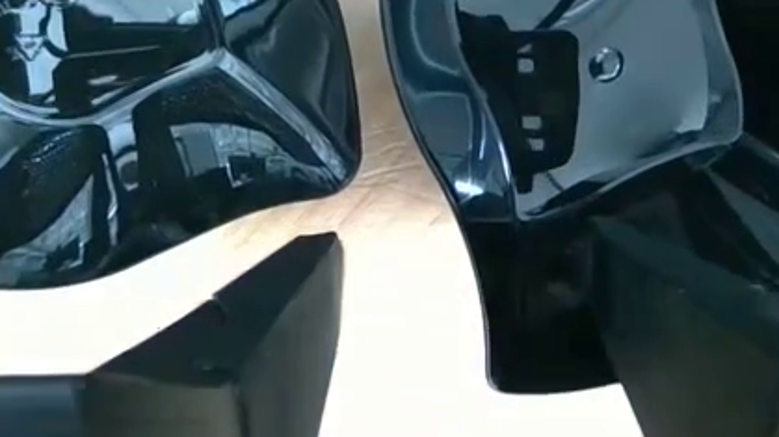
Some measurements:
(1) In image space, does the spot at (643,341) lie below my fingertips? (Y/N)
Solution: Y.
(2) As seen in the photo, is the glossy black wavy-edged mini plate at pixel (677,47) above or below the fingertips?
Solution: Above.
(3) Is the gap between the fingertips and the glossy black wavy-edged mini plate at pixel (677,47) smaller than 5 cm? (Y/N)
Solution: N.
